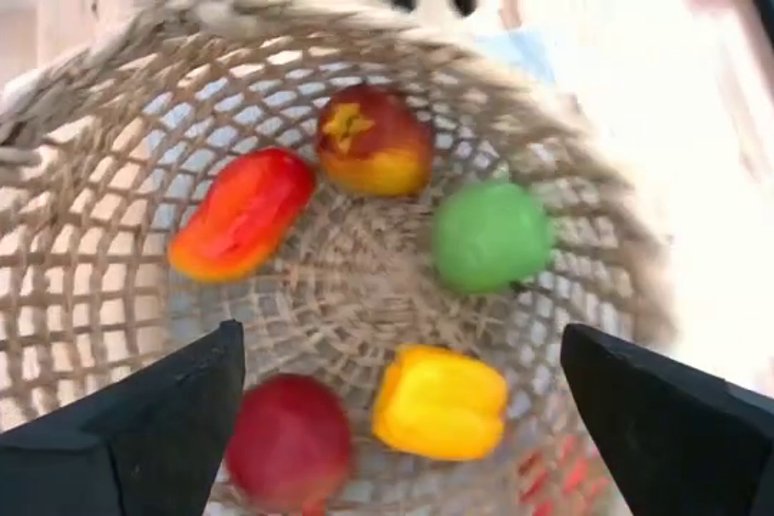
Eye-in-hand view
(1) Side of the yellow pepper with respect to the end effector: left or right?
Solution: right
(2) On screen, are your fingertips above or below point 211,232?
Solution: below
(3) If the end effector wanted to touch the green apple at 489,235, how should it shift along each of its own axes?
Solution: right: 6.6 centimeters, down: 3.2 centimeters and forward: 18.4 centimeters
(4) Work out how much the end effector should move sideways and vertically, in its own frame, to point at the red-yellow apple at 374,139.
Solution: left: 0.6 centimeters and up: 2.5 centimeters
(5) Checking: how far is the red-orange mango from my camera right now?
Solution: 29.2 centimeters
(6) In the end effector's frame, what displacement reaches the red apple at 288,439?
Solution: left: 5.4 centimeters, down: 12.4 centimeters and forward: 10.6 centimeters
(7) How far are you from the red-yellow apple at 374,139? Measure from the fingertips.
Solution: 20.6 centimeters
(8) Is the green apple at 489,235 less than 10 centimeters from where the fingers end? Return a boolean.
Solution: false
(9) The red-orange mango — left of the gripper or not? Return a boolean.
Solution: true
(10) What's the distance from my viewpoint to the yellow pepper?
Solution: 27.6 centimeters
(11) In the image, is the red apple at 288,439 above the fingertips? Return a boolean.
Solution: false
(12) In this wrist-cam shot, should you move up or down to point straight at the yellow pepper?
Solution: down
